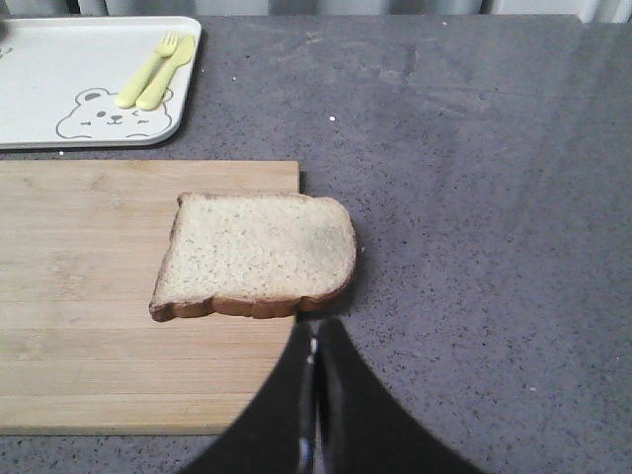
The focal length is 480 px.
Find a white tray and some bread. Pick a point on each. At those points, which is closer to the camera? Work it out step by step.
White tray: pixel (64, 66), depth ≈ 57.7 cm
Bread: pixel (258, 256), depth ≈ 34.6 cm
Depths: 34.6 < 57.7
Answer: bread
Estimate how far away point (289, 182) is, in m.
0.42
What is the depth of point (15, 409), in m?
0.29
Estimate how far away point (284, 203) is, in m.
0.38
